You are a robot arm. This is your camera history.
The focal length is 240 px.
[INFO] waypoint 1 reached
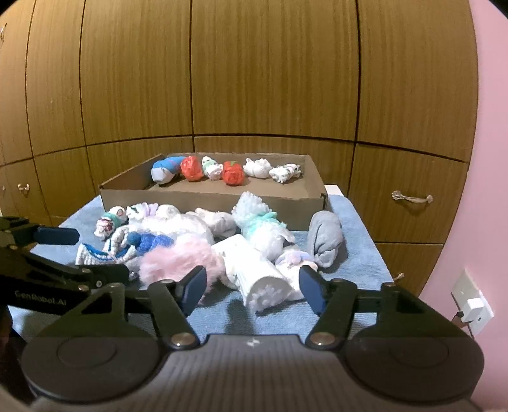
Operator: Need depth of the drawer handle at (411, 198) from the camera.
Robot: About 45 centimeters.
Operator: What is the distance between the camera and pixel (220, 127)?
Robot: About 44 centimeters.
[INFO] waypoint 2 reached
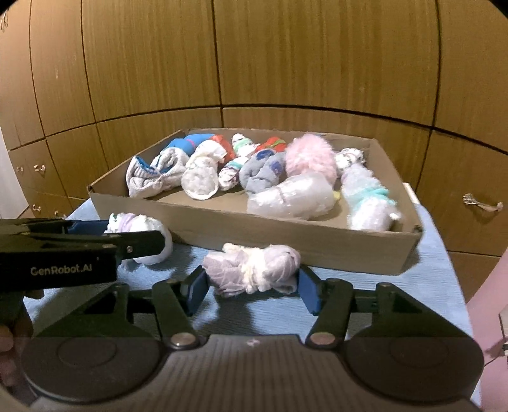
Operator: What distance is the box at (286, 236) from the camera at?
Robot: About 16 centimeters.
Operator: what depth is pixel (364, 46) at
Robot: About 23 centimeters.
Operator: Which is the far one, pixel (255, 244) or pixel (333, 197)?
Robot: Pixel (333, 197).
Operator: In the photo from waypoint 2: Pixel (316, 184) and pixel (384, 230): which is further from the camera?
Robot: Pixel (316, 184).
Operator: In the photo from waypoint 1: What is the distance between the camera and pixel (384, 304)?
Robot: About 7 centimeters.
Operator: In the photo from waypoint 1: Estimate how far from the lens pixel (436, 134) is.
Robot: About 37 centimeters.
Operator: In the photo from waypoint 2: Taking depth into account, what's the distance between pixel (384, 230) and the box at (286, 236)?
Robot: About 8 centimeters.
